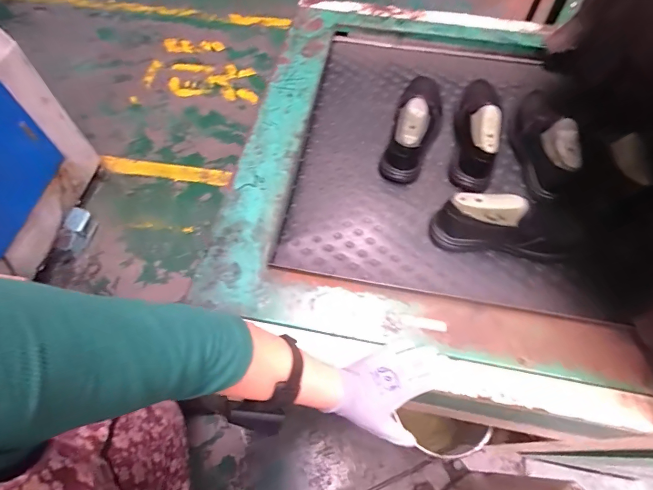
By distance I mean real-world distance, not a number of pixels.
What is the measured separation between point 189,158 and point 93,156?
489mm

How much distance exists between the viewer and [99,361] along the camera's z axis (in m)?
0.236

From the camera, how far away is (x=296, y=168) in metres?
0.790

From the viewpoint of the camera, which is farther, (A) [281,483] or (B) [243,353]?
(A) [281,483]

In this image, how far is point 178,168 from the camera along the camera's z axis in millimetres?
2076

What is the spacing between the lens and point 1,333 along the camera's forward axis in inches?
7.19

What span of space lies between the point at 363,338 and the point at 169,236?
4.984 ft

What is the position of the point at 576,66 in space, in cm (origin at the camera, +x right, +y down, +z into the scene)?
(62.1, -44.3, 92.0)

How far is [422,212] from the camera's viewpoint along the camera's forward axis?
2.450 feet

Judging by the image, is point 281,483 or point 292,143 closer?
point 292,143

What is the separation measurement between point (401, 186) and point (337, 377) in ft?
1.437

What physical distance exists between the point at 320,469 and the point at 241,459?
0.951ft

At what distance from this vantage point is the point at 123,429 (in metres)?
0.497

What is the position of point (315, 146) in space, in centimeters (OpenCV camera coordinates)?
(-2.4, -21.8, 82.1)

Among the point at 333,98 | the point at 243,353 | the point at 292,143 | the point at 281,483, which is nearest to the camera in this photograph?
the point at 243,353

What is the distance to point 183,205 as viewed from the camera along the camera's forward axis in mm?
1948

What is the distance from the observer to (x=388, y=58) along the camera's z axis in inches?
39.13

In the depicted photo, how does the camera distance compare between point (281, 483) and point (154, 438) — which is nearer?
point (154, 438)

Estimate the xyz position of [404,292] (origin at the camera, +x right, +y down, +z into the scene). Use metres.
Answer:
(0.133, 0.081, 0.637)

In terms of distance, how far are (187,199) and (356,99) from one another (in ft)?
4.382

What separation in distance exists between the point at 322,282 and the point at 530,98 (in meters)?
0.630

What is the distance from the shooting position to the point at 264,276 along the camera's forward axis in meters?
0.648

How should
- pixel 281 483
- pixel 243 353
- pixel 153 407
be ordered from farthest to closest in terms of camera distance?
pixel 281 483 → pixel 153 407 → pixel 243 353
